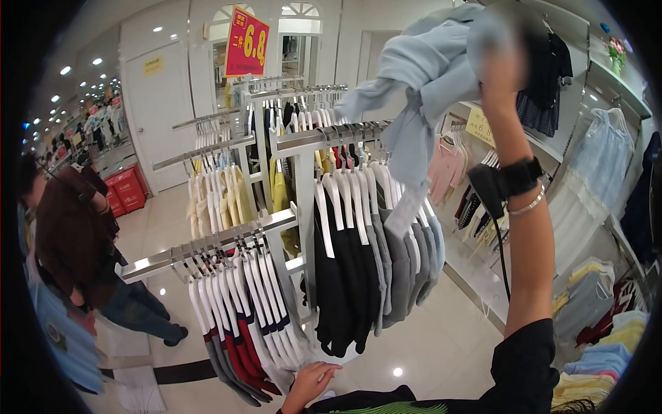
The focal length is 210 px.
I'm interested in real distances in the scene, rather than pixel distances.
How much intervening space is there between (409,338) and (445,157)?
4.896 feet

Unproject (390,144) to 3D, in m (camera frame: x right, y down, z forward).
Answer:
(0.075, -0.094, 0.325)

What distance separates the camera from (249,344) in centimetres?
34.5

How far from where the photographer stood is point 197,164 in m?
0.660

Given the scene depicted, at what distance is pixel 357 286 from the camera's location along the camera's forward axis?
347 mm

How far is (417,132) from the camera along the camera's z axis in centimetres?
28.5

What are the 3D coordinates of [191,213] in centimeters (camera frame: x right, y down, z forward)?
(-52.0, 3.3, 59.9)

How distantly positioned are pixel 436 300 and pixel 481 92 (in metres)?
1.718

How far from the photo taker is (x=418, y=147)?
300 millimetres

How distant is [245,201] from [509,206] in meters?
0.867

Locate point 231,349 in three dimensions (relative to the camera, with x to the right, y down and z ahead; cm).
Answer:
(-22.9, 29.8, 31.8)

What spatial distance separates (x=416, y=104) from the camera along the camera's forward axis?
0.257 metres

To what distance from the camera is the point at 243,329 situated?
35.6cm

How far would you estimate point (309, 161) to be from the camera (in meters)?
0.338

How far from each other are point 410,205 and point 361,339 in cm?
28.5

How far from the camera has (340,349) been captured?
0.368 m

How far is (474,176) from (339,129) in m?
0.219
